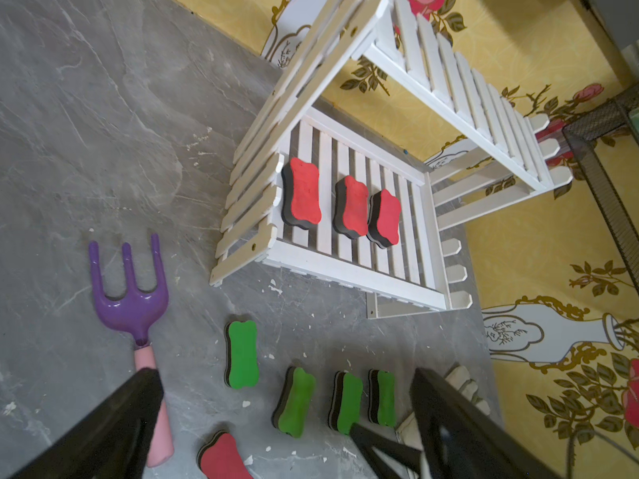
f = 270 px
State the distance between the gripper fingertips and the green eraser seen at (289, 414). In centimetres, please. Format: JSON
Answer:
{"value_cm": 28.6}
